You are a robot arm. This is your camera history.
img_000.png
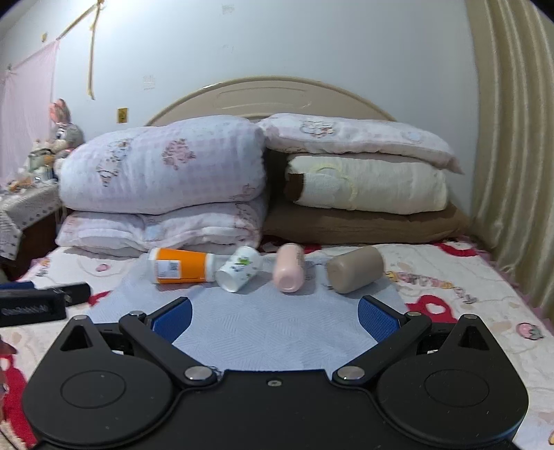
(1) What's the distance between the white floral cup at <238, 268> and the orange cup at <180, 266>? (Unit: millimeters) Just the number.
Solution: 122
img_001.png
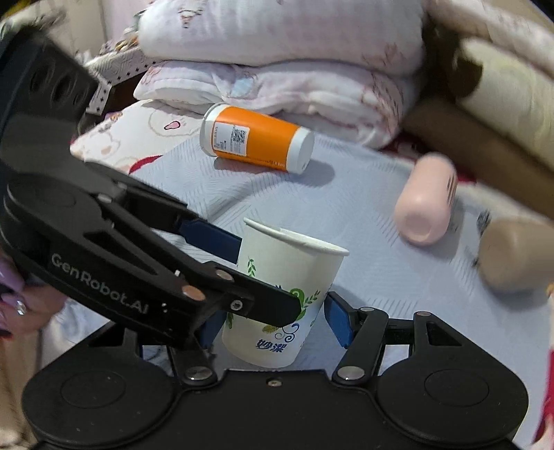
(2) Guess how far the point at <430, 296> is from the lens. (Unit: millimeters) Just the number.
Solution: 205
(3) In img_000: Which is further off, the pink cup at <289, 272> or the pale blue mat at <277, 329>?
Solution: pink cup
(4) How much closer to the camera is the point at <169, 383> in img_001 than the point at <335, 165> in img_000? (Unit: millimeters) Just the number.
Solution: 606
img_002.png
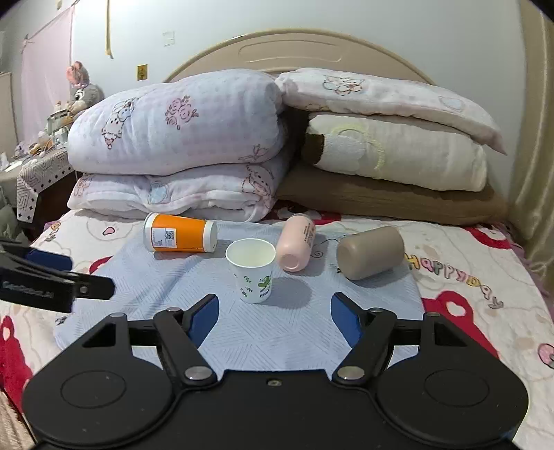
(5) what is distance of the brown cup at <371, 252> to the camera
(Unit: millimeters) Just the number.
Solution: 391
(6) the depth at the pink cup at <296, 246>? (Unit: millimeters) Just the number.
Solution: 425
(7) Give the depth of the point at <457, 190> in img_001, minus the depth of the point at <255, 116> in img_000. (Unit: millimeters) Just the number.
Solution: -678
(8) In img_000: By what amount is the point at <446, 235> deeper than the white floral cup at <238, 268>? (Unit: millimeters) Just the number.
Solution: 193
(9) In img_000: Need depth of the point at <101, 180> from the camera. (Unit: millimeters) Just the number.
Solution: 566
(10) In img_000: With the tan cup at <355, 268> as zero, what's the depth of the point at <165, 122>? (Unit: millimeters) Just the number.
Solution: 576
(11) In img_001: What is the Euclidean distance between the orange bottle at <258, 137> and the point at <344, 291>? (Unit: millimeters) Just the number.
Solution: 203
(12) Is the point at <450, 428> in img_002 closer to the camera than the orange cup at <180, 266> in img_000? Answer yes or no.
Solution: Yes.
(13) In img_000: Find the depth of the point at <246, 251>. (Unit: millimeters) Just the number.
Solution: 526
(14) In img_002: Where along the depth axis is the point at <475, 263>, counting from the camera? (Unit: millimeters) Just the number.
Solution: 465
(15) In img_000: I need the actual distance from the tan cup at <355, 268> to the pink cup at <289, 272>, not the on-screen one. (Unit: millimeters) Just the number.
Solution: 124
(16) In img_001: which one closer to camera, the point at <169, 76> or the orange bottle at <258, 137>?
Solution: orange bottle at <258, 137>
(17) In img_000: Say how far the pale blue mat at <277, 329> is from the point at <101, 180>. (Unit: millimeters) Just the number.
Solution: 577
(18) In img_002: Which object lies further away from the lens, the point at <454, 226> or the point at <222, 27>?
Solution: point at <222, 27>
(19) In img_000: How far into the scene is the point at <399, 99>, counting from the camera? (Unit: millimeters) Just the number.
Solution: 956
